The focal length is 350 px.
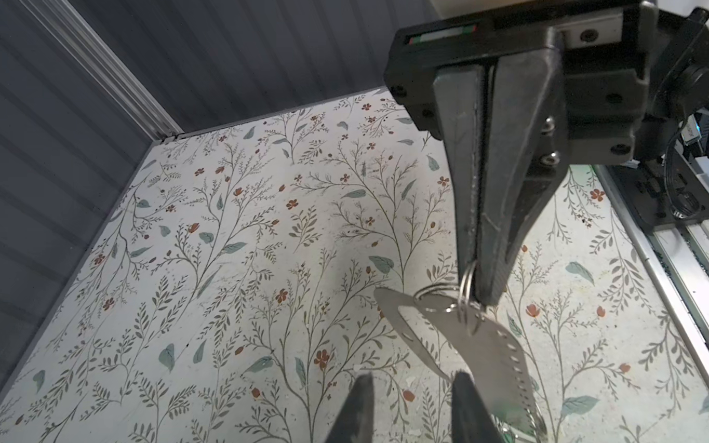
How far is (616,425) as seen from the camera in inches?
9.59

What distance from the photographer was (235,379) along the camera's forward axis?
38.7 centimetres

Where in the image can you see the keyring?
(493,355)

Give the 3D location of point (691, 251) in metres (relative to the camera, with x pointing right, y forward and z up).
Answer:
(0.311, 0.281, -0.027)

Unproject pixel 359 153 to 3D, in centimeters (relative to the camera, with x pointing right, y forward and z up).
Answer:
(1.1, 51.2, 9.4)

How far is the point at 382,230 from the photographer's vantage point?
42.2 cm

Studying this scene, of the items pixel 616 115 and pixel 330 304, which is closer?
pixel 616 115

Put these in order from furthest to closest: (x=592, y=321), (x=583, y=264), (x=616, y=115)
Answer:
(x=583, y=264) > (x=592, y=321) > (x=616, y=115)

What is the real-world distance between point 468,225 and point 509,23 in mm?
76

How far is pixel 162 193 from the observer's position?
0.62 metres

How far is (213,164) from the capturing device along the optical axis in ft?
2.04

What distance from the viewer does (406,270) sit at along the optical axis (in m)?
0.38

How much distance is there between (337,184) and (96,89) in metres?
0.49

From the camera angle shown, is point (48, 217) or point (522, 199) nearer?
point (522, 199)

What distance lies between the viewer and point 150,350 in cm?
44.8

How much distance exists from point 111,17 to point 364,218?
1.782ft

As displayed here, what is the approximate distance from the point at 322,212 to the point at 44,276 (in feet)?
1.35

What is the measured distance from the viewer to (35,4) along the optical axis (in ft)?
1.95
